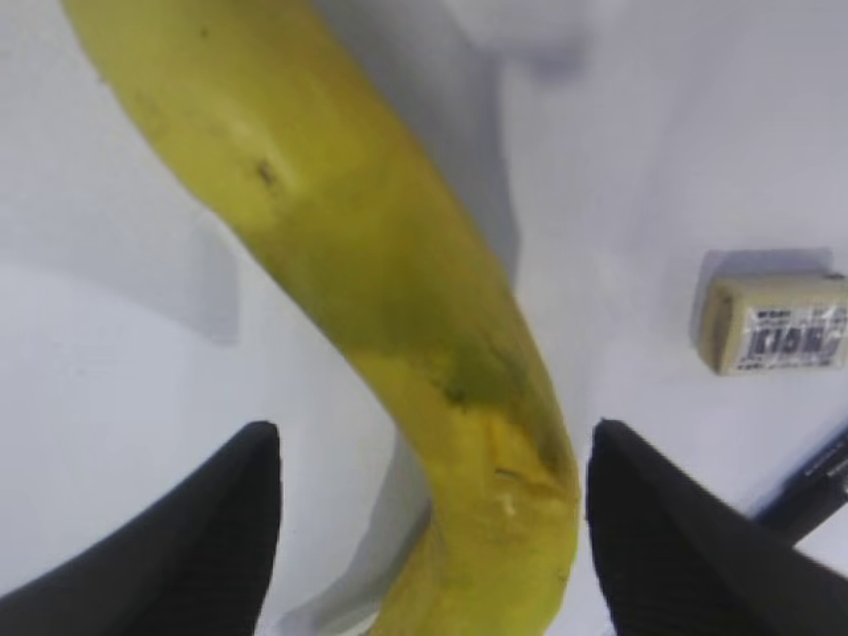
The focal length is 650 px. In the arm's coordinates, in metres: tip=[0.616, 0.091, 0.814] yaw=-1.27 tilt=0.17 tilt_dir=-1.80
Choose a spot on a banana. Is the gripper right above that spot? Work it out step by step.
Banana: pixel (243, 92)
Spot straight below the gripper: (438, 467)
Offset right in the image ≈ -0.027 m
Offset up in the image ≈ 0.067 m
Image right, in the arm's axes = (cos(yaw), sin(yaw)) = (cos(-1.27), sin(-1.27)) = (0.296, -0.955)
Image up, in the arm's axes = (-sin(yaw), cos(yaw)) = (0.955, 0.296)
Move = offset right × image right + offset up × image up = -0.027 × (0.296, -0.955) + 0.067 × (0.955, 0.296) = (0.056, 0.046) m
Goal = tip + move = (0.616, 0.091) + (0.056, 0.046) = (0.672, 0.137) m
Distance to move = √(0.056² + 0.046²) = 0.072 m
Lined up (within 0.02 m)? 0.072 ≥ 0.02, so no
